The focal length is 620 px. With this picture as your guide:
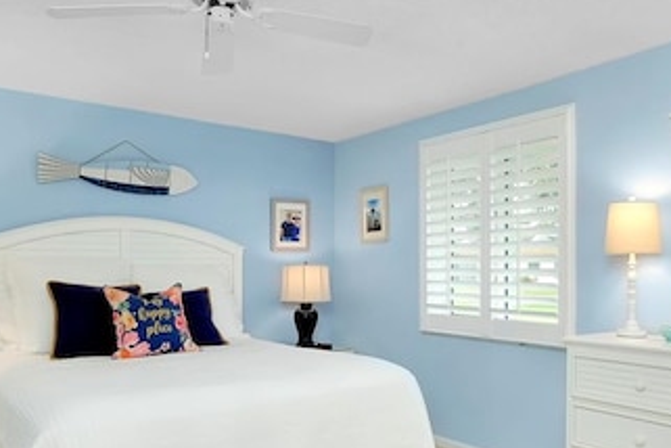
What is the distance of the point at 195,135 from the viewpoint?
4.88 metres

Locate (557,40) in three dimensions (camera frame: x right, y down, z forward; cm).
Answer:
(110, -90, 304)

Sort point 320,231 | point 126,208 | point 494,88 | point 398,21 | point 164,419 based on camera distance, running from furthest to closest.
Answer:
point 320,231 > point 126,208 > point 494,88 > point 398,21 > point 164,419

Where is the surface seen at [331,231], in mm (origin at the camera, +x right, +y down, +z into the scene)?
(-14, 75, 5533)

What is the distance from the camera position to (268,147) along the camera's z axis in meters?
5.22

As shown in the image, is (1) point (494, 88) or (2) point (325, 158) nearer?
(1) point (494, 88)

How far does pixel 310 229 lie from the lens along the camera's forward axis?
5.39 meters

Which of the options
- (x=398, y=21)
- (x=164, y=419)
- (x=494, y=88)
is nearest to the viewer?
(x=164, y=419)

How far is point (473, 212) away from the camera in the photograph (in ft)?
13.5

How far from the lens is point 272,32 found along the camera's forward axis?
10.2ft

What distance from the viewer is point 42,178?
4.25 m

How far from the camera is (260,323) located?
5067 millimetres

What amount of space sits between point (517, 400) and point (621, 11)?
2.29 metres

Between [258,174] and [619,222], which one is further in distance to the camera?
[258,174]

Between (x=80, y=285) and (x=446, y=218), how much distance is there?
2.36 m

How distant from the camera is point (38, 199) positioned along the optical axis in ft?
13.9

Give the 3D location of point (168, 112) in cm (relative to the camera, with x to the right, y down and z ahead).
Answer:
(-117, -78, 468)

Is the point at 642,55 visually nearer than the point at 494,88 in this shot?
Yes

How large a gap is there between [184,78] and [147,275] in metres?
1.34

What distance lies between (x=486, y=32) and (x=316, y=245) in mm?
2836

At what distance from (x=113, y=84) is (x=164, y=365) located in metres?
1.80

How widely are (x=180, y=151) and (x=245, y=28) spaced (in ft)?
6.24

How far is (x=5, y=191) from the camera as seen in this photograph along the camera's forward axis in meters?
4.14
